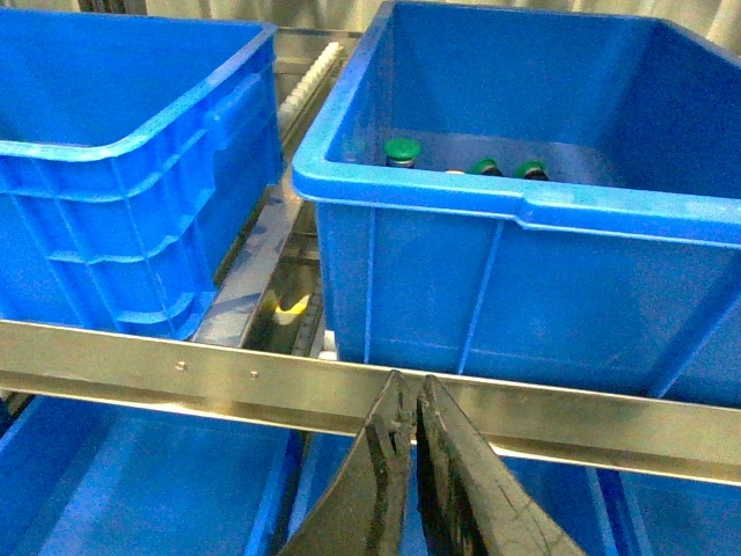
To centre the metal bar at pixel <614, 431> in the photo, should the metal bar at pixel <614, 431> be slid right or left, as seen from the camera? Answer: left
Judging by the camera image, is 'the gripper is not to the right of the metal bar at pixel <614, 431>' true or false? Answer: true
